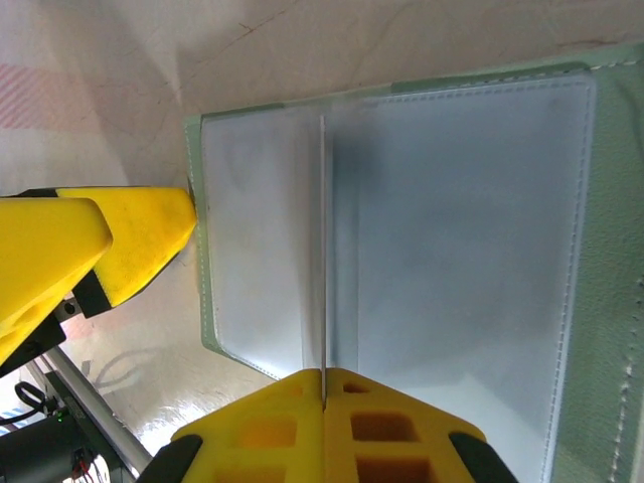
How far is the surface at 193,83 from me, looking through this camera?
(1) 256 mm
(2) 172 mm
2
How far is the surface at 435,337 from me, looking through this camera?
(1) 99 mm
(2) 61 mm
1
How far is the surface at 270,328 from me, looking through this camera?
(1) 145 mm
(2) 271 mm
1
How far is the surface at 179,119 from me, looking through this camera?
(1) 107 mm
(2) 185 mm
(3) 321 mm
2
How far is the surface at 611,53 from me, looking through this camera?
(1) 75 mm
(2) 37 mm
1
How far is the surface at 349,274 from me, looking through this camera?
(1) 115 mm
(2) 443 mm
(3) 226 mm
1
